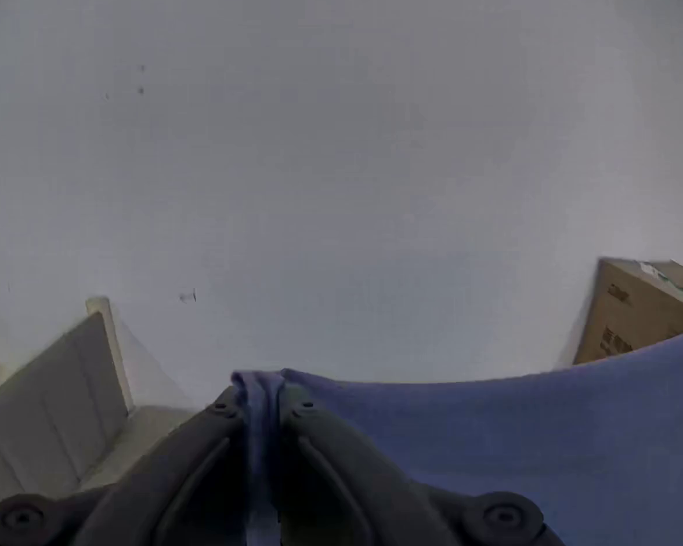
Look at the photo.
Is it the surface at (199, 171) or the surface at (442, 381) that's closer to the camera?
[1] the surface at (442, 381)
[2] the surface at (199, 171)
Answer:
2
please estimate depth for the surface at (50, 18)
[1] 0.482 meters
[2] 0.237 meters
[3] 1.997 meters
[4] 0.981 meters
Answer:
1
Estimate the real-world distance between the surface at (81, 76) and the surface at (372, 142).
[1] 0.783 meters
[2] 1.112 meters
[3] 0.551 meters
[4] 0.388 meters
Answer:
1
